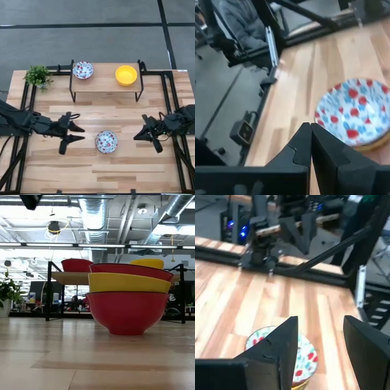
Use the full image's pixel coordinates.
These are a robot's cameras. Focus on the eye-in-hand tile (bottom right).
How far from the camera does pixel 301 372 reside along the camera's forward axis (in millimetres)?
297

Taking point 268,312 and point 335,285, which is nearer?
point 268,312

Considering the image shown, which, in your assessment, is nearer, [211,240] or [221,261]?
[221,261]

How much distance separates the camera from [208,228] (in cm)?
303.4

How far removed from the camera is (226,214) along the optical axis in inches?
90.59

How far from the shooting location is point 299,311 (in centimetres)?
51.2

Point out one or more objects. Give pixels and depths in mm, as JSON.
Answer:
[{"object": "speckled bowl", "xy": [304, 357], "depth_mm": 316}]

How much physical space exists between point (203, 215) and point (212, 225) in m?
0.498

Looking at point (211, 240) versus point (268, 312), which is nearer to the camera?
point (268, 312)

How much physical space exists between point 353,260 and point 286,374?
62.1cm

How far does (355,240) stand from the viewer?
56.6 centimetres

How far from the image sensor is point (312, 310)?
0.528 metres

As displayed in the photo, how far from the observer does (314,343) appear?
426 mm

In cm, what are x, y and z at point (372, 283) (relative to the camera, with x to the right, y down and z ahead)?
(33.5, -3.9, 70.4)

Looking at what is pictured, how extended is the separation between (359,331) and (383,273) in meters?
3.463

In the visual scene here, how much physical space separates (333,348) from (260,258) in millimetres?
388

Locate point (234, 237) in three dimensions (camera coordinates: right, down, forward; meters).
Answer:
(-0.626, -0.595, 1.956)

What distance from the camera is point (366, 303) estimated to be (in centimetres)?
70.1
